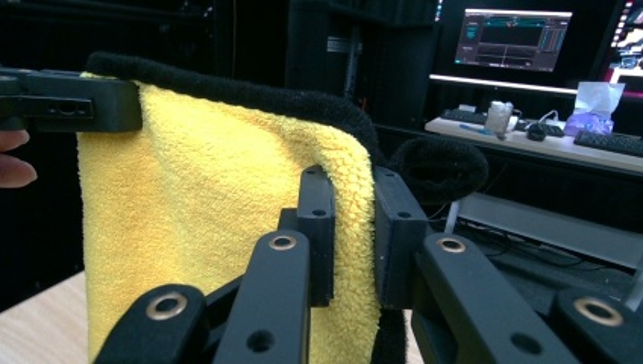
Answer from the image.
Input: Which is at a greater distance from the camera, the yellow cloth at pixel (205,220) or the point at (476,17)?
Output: point at (476,17)
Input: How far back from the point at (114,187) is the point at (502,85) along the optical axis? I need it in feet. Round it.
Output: 4
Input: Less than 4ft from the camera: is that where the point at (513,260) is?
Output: No.
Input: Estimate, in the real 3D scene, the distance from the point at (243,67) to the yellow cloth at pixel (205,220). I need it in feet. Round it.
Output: 5
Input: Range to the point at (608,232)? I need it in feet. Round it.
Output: 4
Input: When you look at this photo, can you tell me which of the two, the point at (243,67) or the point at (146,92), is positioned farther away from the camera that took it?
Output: point at (243,67)
